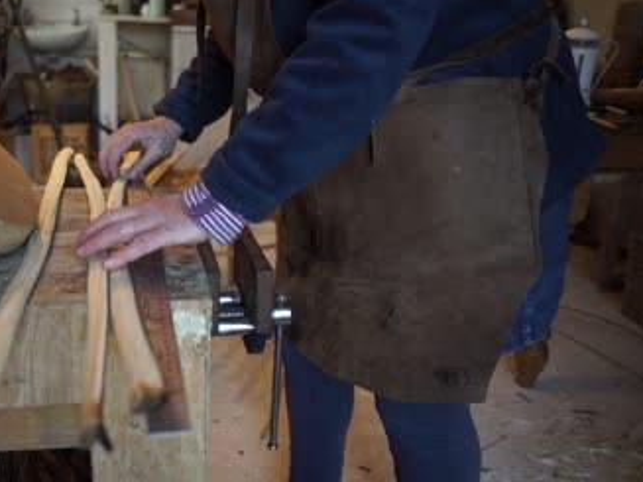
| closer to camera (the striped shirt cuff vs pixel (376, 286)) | the striped shirt cuff |
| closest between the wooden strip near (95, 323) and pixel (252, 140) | the wooden strip near (95, 323) |
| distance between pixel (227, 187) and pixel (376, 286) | 39.0 centimeters |
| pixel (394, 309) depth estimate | 141.6 centimeters |
